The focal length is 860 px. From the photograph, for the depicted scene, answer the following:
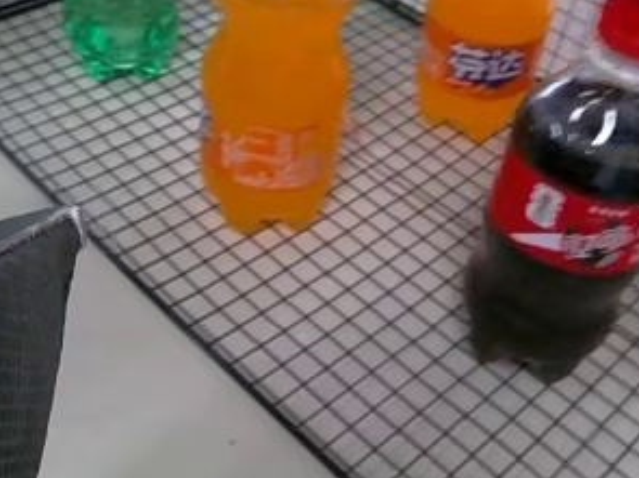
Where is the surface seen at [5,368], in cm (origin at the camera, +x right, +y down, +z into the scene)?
(-2.9, 1.2, 7.9)

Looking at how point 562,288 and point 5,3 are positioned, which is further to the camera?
point 5,3

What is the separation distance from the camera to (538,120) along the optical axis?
0.28 meters

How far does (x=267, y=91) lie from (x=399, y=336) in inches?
4.42

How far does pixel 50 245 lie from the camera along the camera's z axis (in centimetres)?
9.3

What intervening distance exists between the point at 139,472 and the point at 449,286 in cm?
15.4

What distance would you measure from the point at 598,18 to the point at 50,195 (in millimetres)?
246

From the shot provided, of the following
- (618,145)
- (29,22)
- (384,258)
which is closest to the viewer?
(618,145)

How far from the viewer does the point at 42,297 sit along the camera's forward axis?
9.0cm

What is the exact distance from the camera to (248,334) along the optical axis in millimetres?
343

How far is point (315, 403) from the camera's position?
0.32m

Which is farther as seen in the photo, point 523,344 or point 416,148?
point 416,148

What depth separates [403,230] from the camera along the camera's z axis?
39.6 centimetres

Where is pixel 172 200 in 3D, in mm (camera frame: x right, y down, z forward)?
(-68, -18, 394)

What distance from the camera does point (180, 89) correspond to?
454 millimetres

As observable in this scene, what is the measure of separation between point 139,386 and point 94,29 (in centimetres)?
19.9

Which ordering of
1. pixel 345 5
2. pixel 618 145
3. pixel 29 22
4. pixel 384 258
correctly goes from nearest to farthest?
pixel 618 145 < pixel 345 5 < pixel 384 258 < pixel 29 22

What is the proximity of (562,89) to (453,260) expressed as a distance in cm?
12.1

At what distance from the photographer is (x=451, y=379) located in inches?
13.32

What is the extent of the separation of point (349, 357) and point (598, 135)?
131 millimetres

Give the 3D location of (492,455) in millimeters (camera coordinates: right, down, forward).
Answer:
(63, 78, 315)

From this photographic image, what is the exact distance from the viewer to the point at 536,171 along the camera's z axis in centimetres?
28.3

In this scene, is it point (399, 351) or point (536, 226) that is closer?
point (536, 226)
